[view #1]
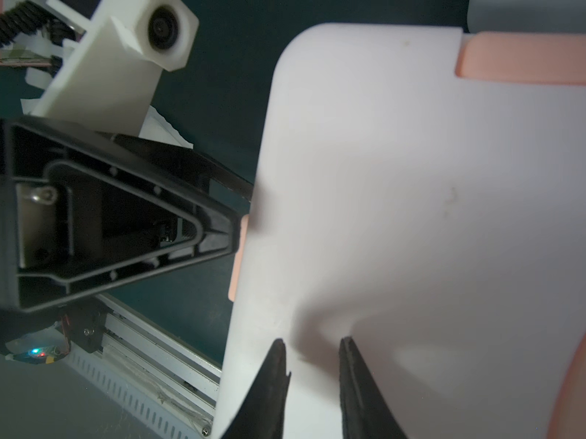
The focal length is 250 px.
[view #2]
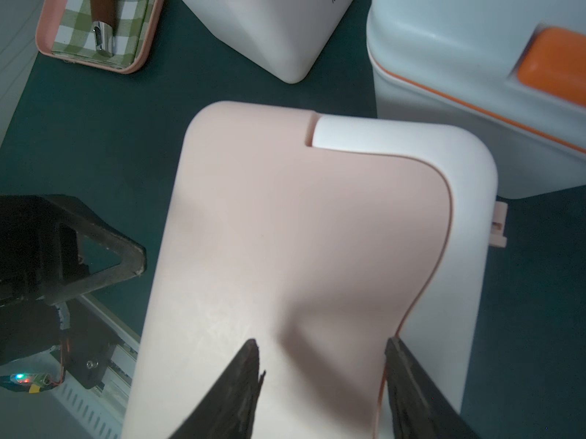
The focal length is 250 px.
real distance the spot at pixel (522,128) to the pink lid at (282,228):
12.5 centimeters.
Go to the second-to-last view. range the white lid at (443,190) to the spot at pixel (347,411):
6.9 centimeters.
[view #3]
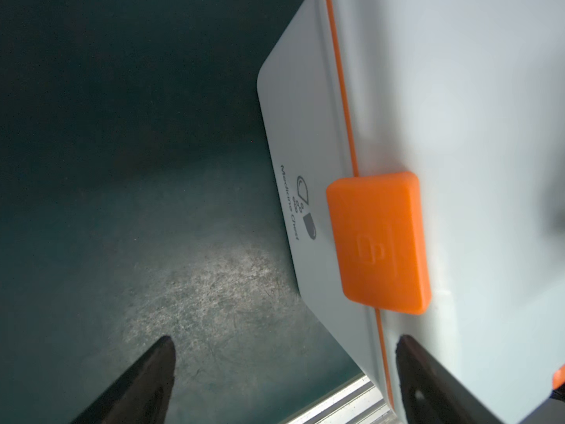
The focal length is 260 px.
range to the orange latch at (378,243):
9.9 centimeters.
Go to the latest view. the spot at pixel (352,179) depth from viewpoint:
10.4 centimeters.
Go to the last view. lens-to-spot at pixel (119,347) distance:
20.2 centimeters.
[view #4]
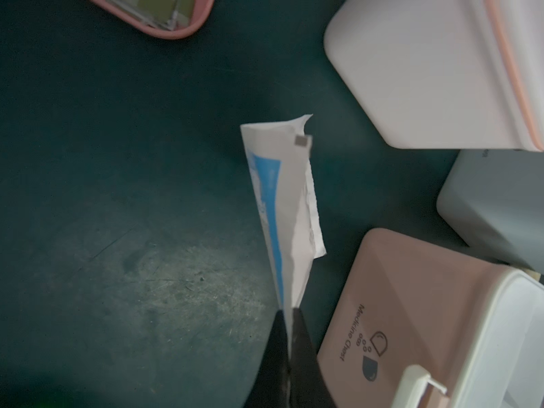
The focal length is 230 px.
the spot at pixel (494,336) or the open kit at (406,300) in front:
The spot at pixel (494,336).
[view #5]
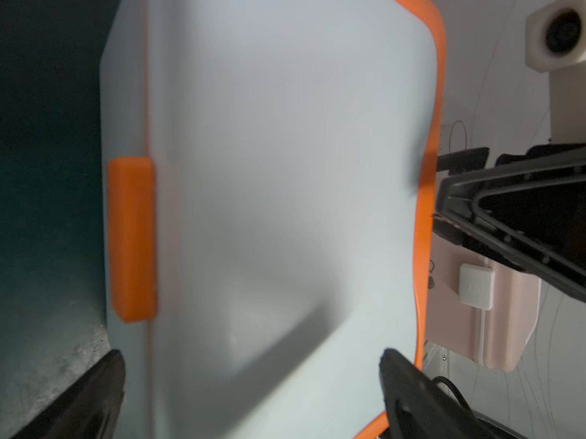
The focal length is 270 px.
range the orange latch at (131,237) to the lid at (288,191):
5.0 centimeters.
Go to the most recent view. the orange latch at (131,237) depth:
7.4 centimeters.
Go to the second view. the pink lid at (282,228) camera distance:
11.8 centimeters.
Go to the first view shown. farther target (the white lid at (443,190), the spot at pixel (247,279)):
The spot at pixel (247,279).
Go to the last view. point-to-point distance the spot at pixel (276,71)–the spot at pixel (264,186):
3.1 centimeters.
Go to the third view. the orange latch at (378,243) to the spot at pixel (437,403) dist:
4.7 centimeters.
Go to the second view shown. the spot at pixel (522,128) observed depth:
10.9 centimeters.
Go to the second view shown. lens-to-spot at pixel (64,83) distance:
40.7 centimeters.
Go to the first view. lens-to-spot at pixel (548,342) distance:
7.3 centimeters.
